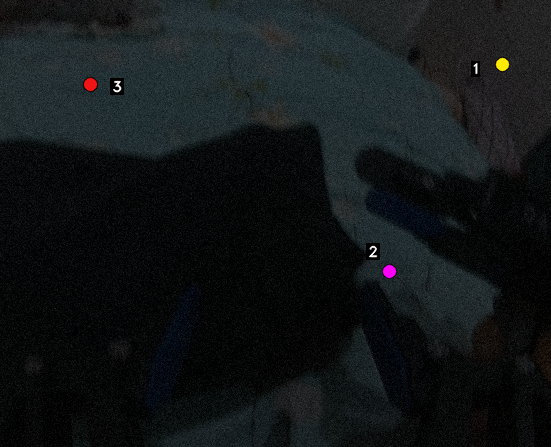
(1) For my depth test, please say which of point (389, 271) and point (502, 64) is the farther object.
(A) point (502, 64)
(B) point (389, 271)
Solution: (A) point (502, 64)
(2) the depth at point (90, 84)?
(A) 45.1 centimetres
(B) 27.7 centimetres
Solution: (B) 27.7 centimetres
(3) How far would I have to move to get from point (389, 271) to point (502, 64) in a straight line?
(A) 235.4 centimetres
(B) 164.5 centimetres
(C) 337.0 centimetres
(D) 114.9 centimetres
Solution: (B) 164.5 centimetres
